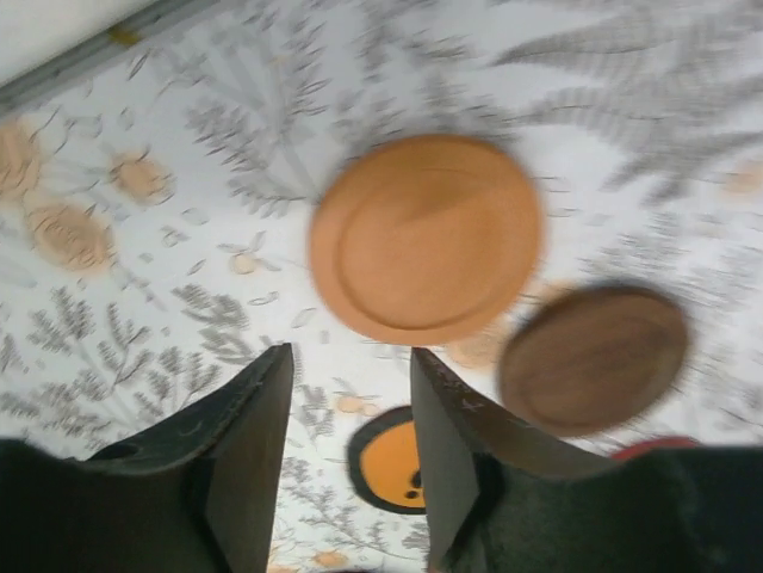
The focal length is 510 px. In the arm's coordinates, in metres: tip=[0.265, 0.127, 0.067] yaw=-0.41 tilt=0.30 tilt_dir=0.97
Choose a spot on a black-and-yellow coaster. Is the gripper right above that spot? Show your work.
Black-and-yellow coaster: pixel (384, 464)
Going straight down, the gripper lands at: (341, 255)
Gap right in the picture ≈ 0.021 m
Gap up in the picture ≈ -0.125 m
Picture right, in the arm's axes = (cos(yaw), sin(yaw)) = (cos(-0.41), sin(-0.41)) = (0.917, -0.399)
Picture up, in the arm's axes = (-sin(yaw), cos(yaw)) = (0.399, 0.917)
Move = gap right · picture right + gap up · picture up = 0.021 · (0.917, -0.399) + (-0.125) · (0.399, 0.917) = (-0.031, -0.123) m
Goal = tip + move = (0.265, 0.127) + (-0.031, -0.123) = (0.234, 0.004) m
Length of the move = √((-0.031)² + (-0.123)²) = 0.127 m
Lined up (within 0.02 m)? 0.127 ≥ 0.02, so no
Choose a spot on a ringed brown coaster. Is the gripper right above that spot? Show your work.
Ringed brown coaster: pixel (426, 238)
Going straight down, the gripper lands at: (341, 255)
Gap right in the picture ≈ 0.033 m
Gap up in the picture ≈ 0.007 m
Picture right, in the arm's axes = (cos(yaw), sin(yaw)) = (cos(-0.41), sin(-0.41)) = (0.917, -0.399)
Picture up, in the arm's axes = (-sin(yaw), cos(yaw)) = (0.399, 0.917)
Move = gap right · picture right + gap up · picture up = 0.033 · (0.917, -0.399) + 0.007 · (0.399, 0.917) = (0.033, -0.007) m
Goal = tip + move = (0.265, 0.127) + (0.033, -0.007) = (0.298, 0.120) m
Length of the move = √(0.033² + (-0.007)²) = 0.034 m
Lined up (within 0.02 m)? 0.034 ≥ 0.02, so no
